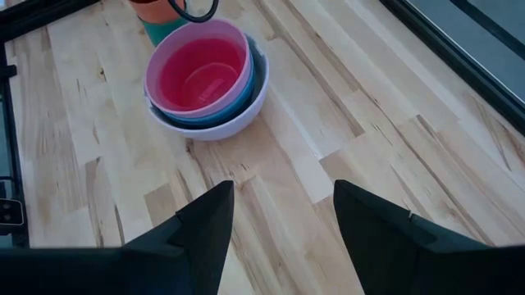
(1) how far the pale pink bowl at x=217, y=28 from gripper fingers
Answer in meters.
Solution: The pale pink bowl at x=217, y=28 lies roughly 0.333m from the fingertips.
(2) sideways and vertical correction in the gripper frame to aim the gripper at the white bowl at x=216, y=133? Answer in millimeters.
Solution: The alignment correction needed for the white bowl at x=216, y=133 in gripper coordinates is 70mm left and 51mm down.
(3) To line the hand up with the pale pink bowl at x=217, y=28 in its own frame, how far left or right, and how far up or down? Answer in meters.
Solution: To center the pale pink bowl at x=217, y=28 on the tool axis, the gripper moves 0.073m left and 0.082m up.
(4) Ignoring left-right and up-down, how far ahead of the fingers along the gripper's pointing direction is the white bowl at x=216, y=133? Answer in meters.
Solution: The approach depth from the fingertips to the white bowl at x=216, y=133 is about 0.238m.
